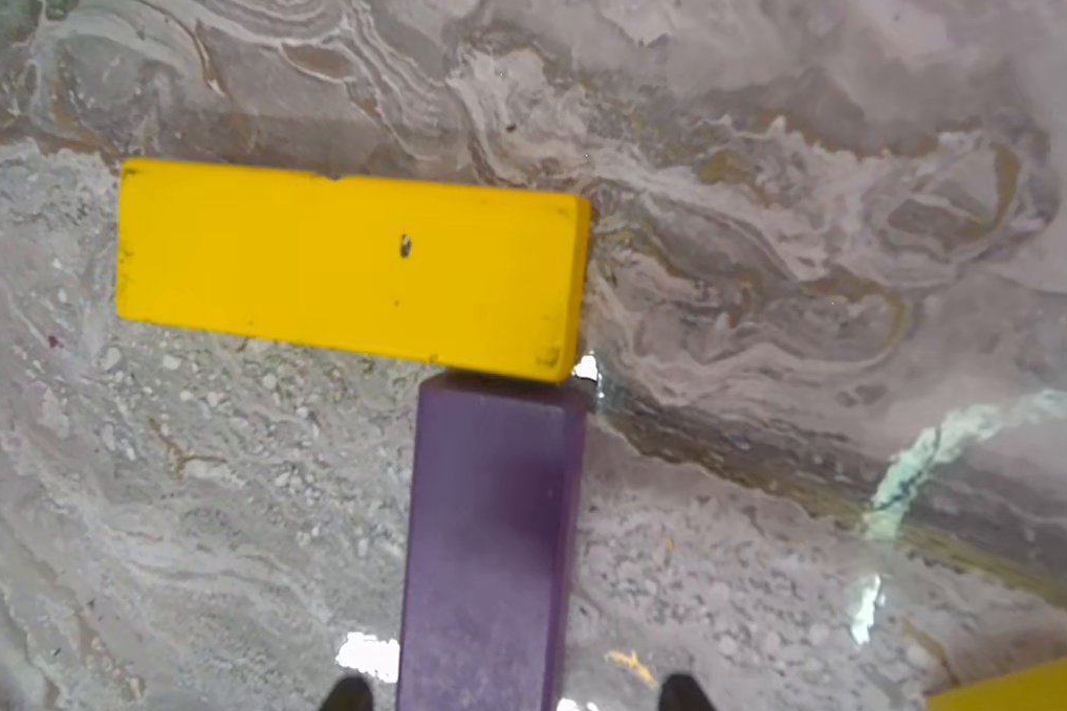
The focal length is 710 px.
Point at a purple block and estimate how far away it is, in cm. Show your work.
Position in the image: (496, 431)
Edge pixels: (408, 555), (571, 572)
Apparent span = sqrt((571 - 408)^2 + (572 - 555)^2) = 164 px
Real span ≈ 2.9 cm
Distance from the camera = focal length * real span / apparent span = 710 * 2.9 / 164 = 12.6 cm
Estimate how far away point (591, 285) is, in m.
0.13
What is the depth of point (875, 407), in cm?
12.2
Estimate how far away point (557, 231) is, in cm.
11.8
